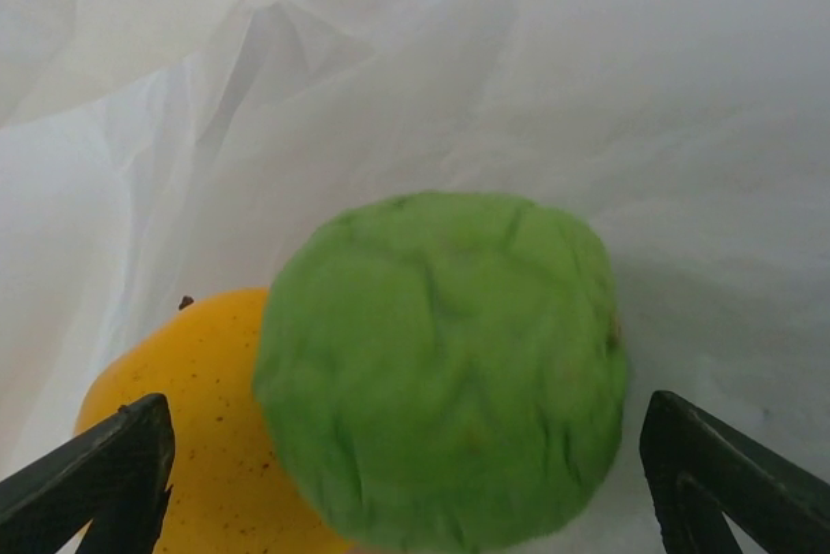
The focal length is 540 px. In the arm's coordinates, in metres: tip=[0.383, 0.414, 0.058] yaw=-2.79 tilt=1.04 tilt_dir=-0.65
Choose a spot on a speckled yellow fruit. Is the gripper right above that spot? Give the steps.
Speckled yellow fruit: pixel (235, 504)
Where the gripper would land: (409, 423)
Error right in the picture: about -0.038 m
Error up in the picture: about -0.015 m
Picture right, in the arm's axes = (cos(yaw), sin(yaw)) = (cos(-2.79), sin(-2.79)) = (-0.939, -0.344)
Picture up, in the arm's axes = (-sin(yaw), cos(yaw)) = (0.344, -0.939)
Move = error right * picture right + error up * picture up = -0.038 * (-0.939, -0.344) + (-0.015) * (0.344, -0.939) = (0.031, 0.027) m
Goal = tip + move = (0.383, 0.414) + (0.031, 0.027) = (0.414, 0.441) m
Distance to move = sqrt(0.031^2 + 0.027^2) = 0.041 m
Lined up (within 0.02 m)? 0.041 >= 0.02, so no
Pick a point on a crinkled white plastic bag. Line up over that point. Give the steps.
Crinkled white plastic bag: pixel (360, 28)
Where the gripper would land: (409, 423)
Error right in the picture: about -0.066 m
Error up in the picture: about 0.155 m
Picture right, in the arm's axes = (cos(yaw), sin(yaw)) = (cos(-2.79), sin(-2.79)) = (-0.939, -0.344)
Picture up, in the arm's axes = (-sin(yaw), cos(yaw)) = (0.344, -0.939)
Move = error right * picture right + error up * picture up = -0.066 * (-0.939, -0.344) + 0.155 * (0.344, -0.939) = (0.115, -0.123) m
Goal = tip + move = (0.383, 0.414) + (0.115, -0.123) = (0.498, 0.291) m
Distance to move = sqrt(0.115^2 + (-0.123)^2) = 0.168 m
Lined up already (within 0.02 m)? 0.168 >= 0.02, so no
